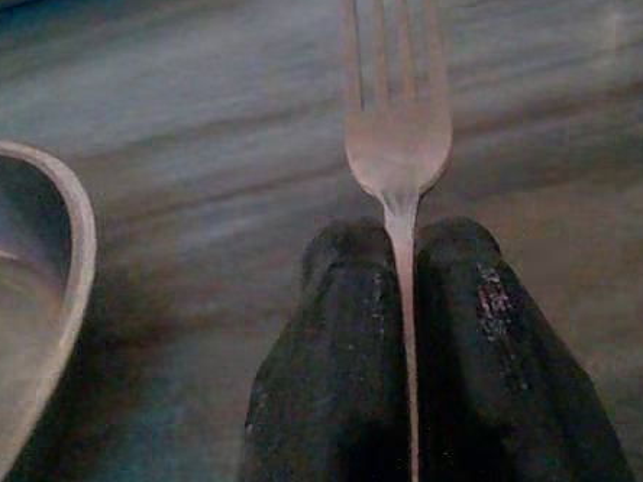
Seen from the camera, point column 488, row 359 lies at a depth of 6.4 centimeters.
Of point column 64, row 130 and point column 522, row 329, the shallower in depth is point column 522, row 329.
Point column 151, row 256 and point column 522, row 329 sit about 10.8 centimeters from each other.
The camera depth at point column 109, row 112 is 21.5 centimeters.
The z-distance from the camera to point column 238, row 193 is 16.1 centimeters.
Relative to the camera, point column 265, row 161 sits at a depth of 16.8 centimeters.
The range from the camera to point column 151, row 256 is 15.1 centimeters.
The segment joining point column 488, row 359 and point column 109, row 112 has a length of 18.9 centimeters.
